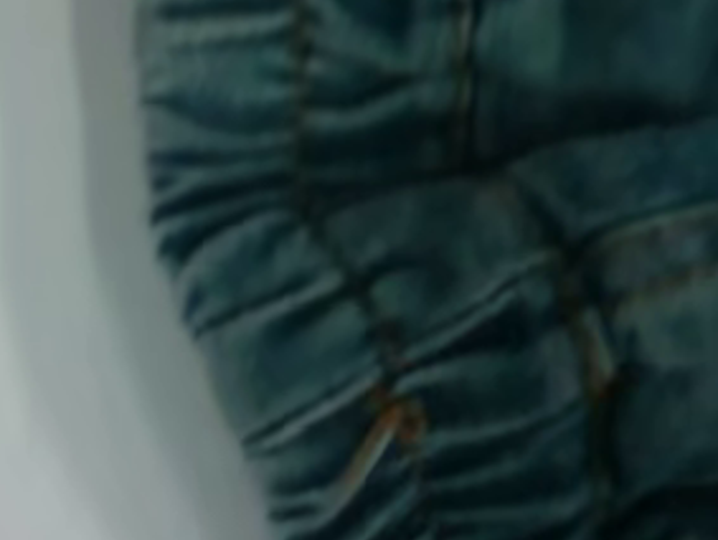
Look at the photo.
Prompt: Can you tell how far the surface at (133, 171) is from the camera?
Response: 0.191 meters

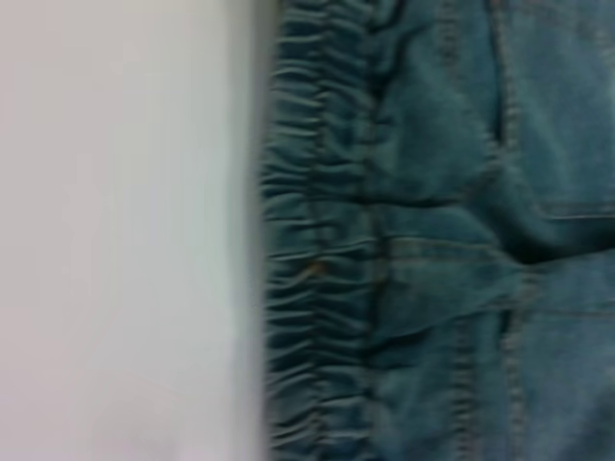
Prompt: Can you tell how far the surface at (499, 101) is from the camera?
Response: 0.300 meters

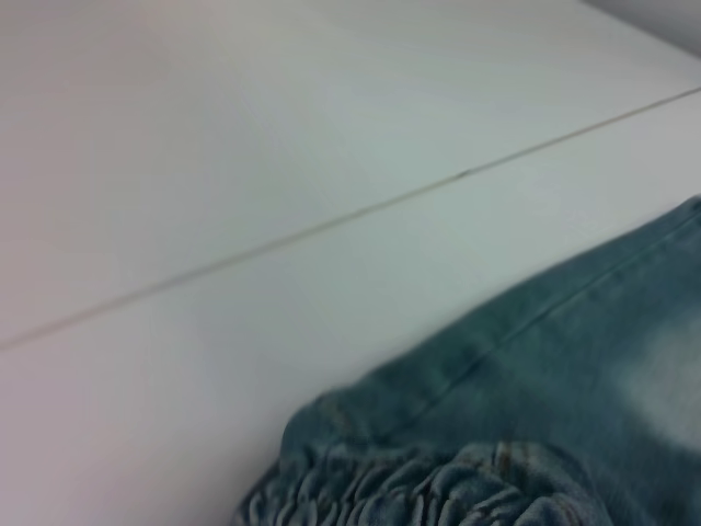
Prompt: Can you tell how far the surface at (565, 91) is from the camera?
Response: 0.686 meters

